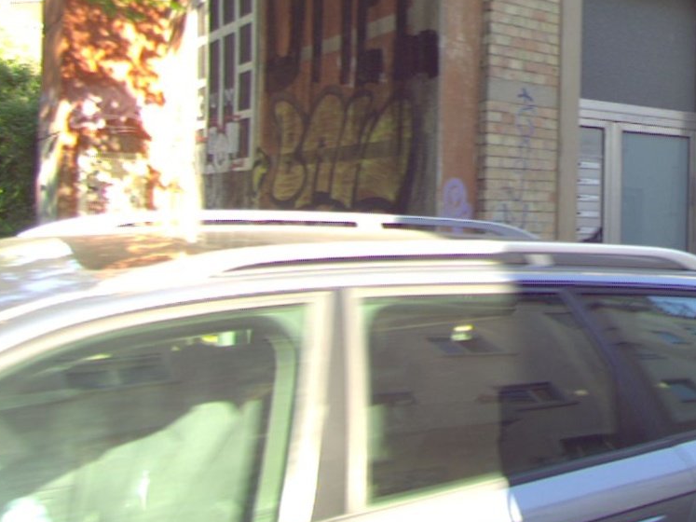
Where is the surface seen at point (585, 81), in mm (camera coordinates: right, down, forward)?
(1776, -1294, 6716)

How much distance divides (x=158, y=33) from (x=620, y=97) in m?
7.32

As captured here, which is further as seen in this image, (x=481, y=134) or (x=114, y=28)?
(x=114, y=28)

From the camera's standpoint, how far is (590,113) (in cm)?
703

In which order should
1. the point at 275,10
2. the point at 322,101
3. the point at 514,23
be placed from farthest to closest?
the point at 275,10, the point at 322,101, the point at 514,23

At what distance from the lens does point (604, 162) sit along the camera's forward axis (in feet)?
23.2

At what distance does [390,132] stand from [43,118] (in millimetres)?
7800

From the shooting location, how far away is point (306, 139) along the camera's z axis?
28.1 feet

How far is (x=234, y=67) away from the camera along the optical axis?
1034 centimetres

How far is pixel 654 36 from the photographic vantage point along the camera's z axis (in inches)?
301

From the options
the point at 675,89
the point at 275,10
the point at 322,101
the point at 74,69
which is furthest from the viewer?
the point at 74,69

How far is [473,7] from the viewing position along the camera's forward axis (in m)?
6.40

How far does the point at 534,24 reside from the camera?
6.44 meters

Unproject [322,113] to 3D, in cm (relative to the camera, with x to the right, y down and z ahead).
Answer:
(-20, -125, 820)

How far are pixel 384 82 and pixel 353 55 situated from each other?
2.16ft

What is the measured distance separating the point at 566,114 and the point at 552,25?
0.62 m

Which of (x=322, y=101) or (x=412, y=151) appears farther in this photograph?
(x=322, y=101)

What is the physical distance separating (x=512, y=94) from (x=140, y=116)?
23.6 feet

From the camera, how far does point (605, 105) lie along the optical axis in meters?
7.06

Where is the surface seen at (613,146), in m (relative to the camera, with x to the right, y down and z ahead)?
(2.13, -0.88, 7.17)

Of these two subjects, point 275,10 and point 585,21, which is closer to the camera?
point 585,21

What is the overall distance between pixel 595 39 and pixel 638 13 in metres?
0.57

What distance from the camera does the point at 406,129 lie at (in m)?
6.81
